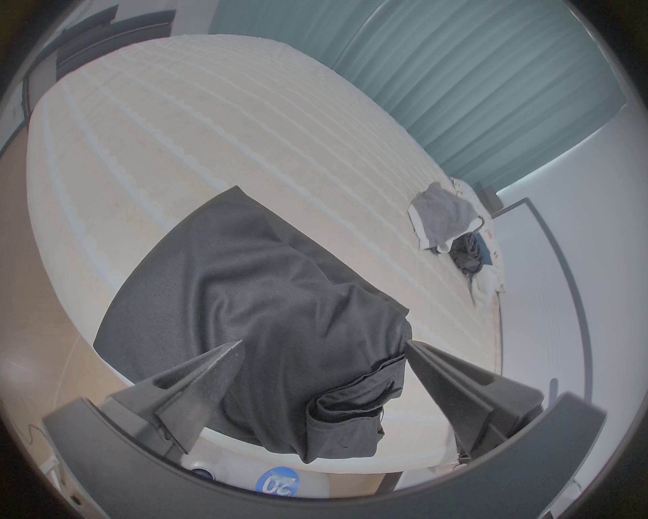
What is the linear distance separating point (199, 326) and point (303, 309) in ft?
0.315

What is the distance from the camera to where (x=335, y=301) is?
0.636 ft

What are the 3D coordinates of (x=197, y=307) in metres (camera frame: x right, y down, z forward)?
(-0.104, 0.039, 0.123)

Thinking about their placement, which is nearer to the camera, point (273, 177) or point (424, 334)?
point (273, 177)

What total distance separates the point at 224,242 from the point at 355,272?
0.168m

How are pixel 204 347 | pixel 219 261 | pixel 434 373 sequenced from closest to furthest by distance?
pixel 434 373 < pixel 204 347 < pixel 219 261

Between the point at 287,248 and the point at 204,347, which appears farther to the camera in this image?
the point at 287,248

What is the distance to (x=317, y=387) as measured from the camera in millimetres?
149

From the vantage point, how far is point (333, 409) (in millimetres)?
143

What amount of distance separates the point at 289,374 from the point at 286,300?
7.0cm

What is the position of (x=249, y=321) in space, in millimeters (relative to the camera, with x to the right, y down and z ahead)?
(-65, 53, 142)

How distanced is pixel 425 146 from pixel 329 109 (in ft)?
4.023

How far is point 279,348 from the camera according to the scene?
0.145 meters

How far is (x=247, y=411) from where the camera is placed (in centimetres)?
11.2

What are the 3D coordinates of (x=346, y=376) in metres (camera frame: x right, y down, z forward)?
(0.025, 0.125, 0.167)

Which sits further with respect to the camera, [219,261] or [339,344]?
[339,344]

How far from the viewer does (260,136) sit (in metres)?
0.243

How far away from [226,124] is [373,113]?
0.765 meters

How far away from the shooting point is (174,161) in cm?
16.0

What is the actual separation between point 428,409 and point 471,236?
0.478 metres

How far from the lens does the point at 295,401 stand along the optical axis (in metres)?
0.134

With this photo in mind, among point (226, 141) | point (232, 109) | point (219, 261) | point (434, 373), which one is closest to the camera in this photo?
point (434, 373)

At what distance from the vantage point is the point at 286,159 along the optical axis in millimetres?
253
